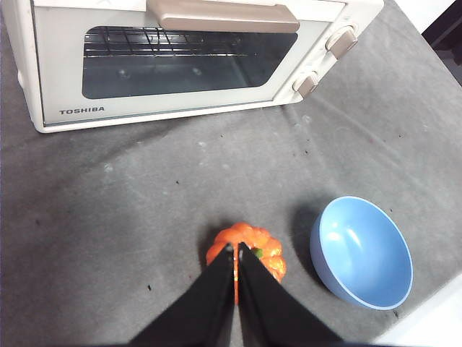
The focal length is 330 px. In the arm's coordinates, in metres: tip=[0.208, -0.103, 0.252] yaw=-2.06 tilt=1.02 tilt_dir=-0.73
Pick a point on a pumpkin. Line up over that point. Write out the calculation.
Pumpkin: pixel (267, 249)
Where the gripper would land: (148, 344)
Gap right in the image: about 0.106 m
Gap up in the image: about 0.090 m
Image right, in the arm's axes = (cos(yaw), sin(yaw)) = (cos(-2.06), sin(-2.06)) = (-0.470, -0.883)
Image up, in the arm's axes = (-sin(yaw), cos(yaw)) = (0.883, -0.470)
Move = gap right * image right + gap up * image up = 0.106 * (-0.470, -0.883) + 0.090 * (0.883, -0.470) = (0.030, -0.136) m
Goal = tip + move = (0.208, -0.103) + (0.030, -0.136) = (0.238, -0.239) m
Distance to move = sqrt(0.030^2 + (-0.136)^2) = 0.139 m
Lined up before moving (within 0.02 m)? 0.139 >= 0.02, so no
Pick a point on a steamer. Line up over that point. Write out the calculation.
Steamer: pixel (188, 58)
Where the gripper would land: (148, 344)
Gap right in the image: about -0.003 m
Gap up in the image: about 0.361 m
Image right, in the arm's axes = (cos(yaw), sin(yaw)) = (cos(-2.06), sin(-2.06)) = (-0.470, -0.883)
Image up, in the arm's axes = (-sin(yaw), cos(yaw)) = (0.883, -0.470)
Move = gap right * image right + gap up * image up = -0.003 * (-0.470, -0.883) + 0.361 * (0.883, -0.470) = (0.320, -0.167) m
Goal = tip + move = (0.208, -0.103) + (0.320, -0.167) = (0.528, -0.270) m
Distance to move = sqrt(0.320^2 + (-0.167)^2) = 0.361 m
Lined up before moving (within 0.02 m)? 0.361 >= 0.02, so no
